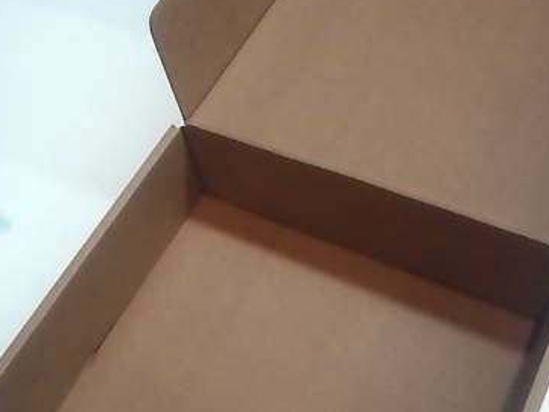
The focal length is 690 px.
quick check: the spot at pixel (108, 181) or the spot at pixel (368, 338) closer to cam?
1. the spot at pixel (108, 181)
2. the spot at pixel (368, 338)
2
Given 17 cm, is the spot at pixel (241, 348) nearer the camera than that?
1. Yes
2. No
2
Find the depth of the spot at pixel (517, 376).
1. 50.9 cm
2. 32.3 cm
2
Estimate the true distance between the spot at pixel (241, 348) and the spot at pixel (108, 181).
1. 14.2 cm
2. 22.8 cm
1
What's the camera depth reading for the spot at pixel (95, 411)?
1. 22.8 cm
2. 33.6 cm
2
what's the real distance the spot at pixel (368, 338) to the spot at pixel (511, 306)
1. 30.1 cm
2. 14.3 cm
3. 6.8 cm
3
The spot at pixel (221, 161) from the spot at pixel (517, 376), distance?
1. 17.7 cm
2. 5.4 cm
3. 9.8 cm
1
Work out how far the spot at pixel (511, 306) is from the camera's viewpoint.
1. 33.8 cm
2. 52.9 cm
1
